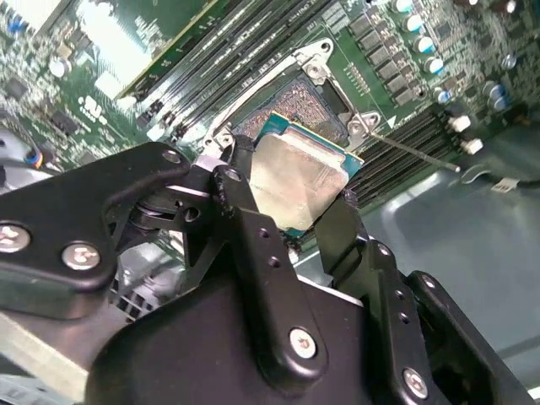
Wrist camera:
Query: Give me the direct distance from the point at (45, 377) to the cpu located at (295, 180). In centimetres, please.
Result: Around 10.6 centimetres.
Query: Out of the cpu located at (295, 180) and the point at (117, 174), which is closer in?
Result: The point at (117, 174).
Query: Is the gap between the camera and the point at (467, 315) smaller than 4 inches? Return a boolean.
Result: False
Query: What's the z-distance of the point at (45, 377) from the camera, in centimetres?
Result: Around 5.5 centimetres.
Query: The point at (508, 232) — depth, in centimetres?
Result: Around 18.0 centimetres.
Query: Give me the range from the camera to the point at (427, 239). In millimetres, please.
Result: Around 212 millimetres.
